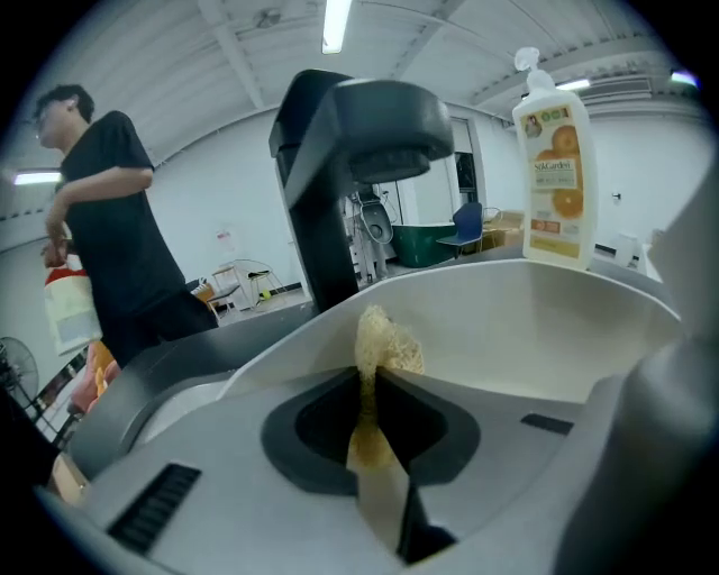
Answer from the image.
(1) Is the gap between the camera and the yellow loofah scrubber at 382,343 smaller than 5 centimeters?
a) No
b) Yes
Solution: a
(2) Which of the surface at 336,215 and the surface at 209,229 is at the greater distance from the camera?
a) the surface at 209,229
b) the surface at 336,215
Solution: a
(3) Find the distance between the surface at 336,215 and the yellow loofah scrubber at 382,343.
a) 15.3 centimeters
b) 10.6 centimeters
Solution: b
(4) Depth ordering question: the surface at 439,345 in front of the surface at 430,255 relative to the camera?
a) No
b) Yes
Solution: b
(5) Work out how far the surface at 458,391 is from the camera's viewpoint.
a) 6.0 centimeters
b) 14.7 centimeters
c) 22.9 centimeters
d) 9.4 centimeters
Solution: a
